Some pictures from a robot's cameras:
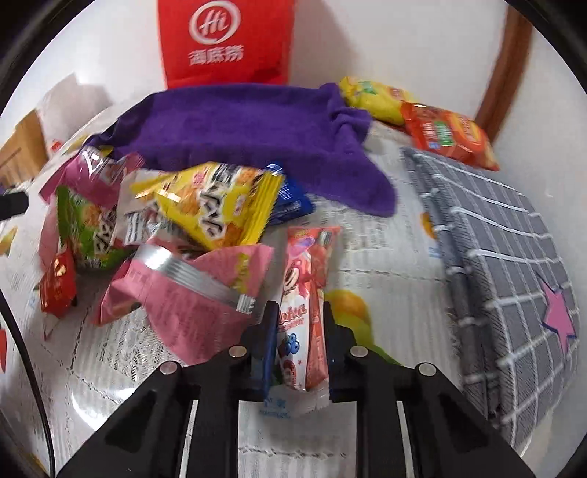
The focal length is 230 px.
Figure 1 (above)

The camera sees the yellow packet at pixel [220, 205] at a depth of 11.2 cm.
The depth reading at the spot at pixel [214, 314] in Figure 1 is 9.5 cm.
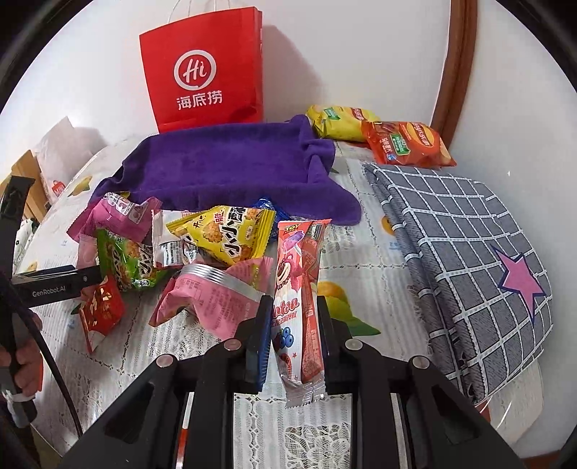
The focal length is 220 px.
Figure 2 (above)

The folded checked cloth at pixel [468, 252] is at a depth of 19.5 cm.
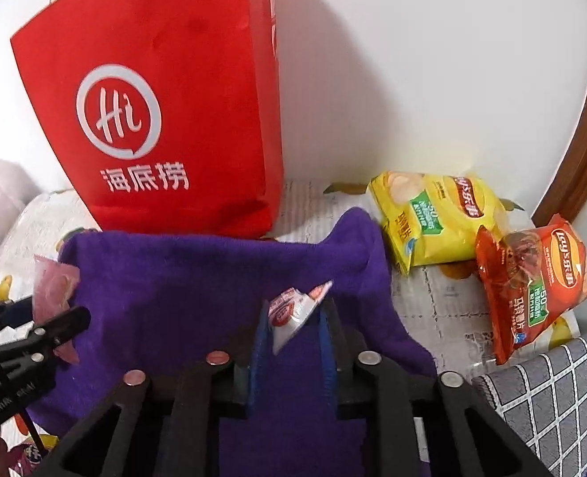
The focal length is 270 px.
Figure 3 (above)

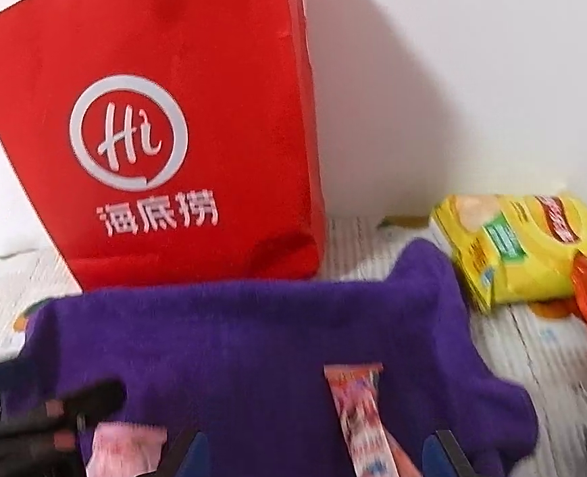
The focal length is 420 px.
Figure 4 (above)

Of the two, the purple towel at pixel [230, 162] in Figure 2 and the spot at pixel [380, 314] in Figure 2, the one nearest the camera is the spot at pixel [380, 314] in Figure 2.
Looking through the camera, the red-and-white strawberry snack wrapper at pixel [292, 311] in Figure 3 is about 11.0 cm away.
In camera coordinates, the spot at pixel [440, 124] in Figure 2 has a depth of 44.2 cm.
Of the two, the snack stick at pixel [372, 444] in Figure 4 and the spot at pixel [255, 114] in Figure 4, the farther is the spot at pixel [255, 114] in Figure 4.
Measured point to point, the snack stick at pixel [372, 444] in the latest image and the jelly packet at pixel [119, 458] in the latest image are 15.5 cm apart.
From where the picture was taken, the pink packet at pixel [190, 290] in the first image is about 8.8 cm away.
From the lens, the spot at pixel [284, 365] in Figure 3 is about 19.4 cm away.
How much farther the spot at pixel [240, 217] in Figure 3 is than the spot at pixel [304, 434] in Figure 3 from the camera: 8.9 cm.
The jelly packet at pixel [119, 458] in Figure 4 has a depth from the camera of 21.3 cm.
